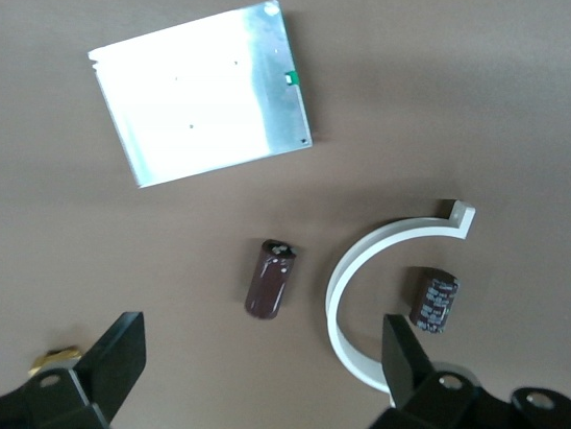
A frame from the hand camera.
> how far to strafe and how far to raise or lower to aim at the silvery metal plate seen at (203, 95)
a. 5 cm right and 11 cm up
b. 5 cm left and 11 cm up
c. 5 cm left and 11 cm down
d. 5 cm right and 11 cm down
b. 5 cm left and 11 cm up
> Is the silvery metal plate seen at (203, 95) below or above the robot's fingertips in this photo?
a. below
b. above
b. above
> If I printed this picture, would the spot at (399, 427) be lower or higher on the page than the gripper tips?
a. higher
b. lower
b. lower
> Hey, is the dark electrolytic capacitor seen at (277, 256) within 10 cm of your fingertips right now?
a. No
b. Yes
a. No
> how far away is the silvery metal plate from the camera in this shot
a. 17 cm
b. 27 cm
b. 27 cm
